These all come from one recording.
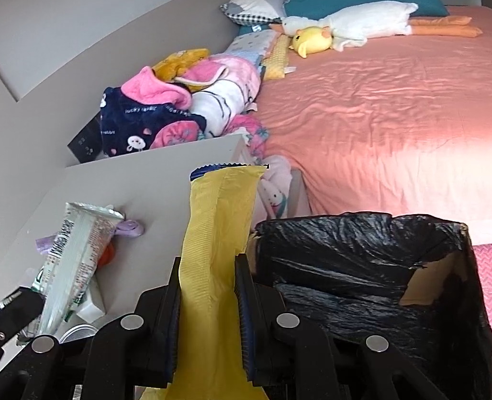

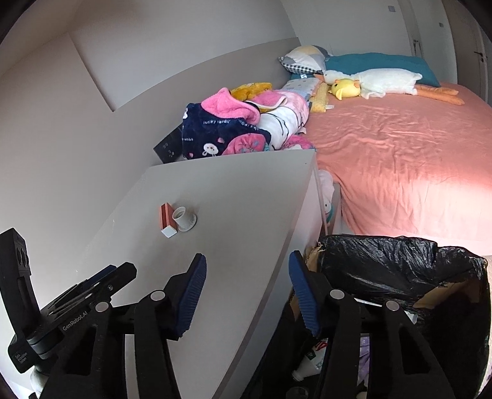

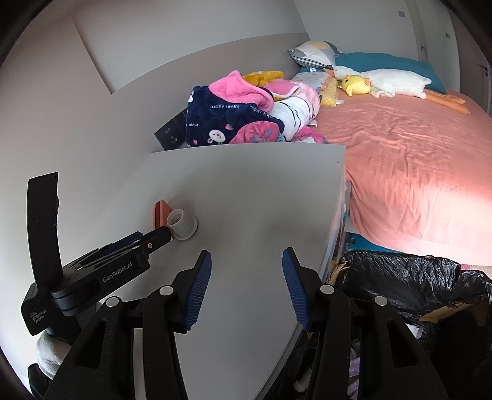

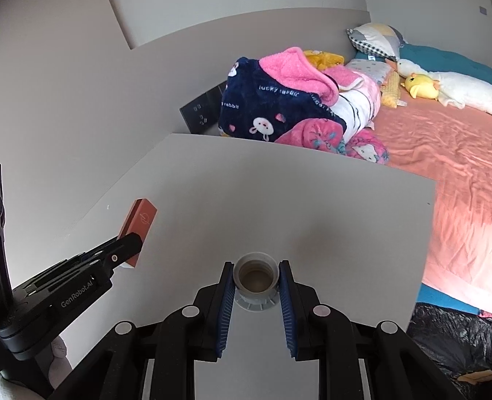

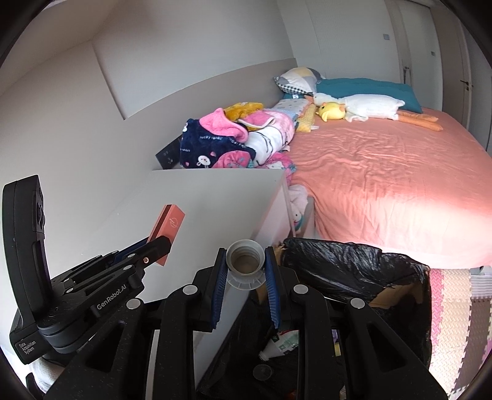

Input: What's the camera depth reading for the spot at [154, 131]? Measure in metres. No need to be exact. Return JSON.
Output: {"estimate_m": 0.61}
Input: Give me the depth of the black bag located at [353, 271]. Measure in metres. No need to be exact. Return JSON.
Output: {"estimate_m": 0.31}
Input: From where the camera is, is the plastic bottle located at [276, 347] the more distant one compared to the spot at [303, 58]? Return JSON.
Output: {"estimate": false}
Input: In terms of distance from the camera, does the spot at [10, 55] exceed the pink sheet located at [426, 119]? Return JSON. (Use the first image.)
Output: {"estimate": false}
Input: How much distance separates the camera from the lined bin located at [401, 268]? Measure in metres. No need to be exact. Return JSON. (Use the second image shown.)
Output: {"estimate_m": 0.23}
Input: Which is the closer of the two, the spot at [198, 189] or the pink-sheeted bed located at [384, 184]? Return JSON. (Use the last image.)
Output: {"estimate": "spot at [198, 189]"}
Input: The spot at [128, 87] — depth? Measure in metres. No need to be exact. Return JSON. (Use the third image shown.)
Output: {"estimate_m": 0.37}
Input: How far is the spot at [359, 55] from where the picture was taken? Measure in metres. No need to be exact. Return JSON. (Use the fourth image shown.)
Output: {"estimate_m": 1.21}
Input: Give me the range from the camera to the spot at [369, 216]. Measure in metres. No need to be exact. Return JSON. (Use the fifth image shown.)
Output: {"estimate_m": 0.66}
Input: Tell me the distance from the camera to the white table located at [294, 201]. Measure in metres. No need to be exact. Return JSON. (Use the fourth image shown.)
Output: {"estimate_m": 0.23}
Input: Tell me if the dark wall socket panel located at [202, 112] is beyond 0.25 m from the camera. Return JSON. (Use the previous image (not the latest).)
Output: {"estimate": true}
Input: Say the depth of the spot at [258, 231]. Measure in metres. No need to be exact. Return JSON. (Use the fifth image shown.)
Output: {"estimate_m": 0.31}
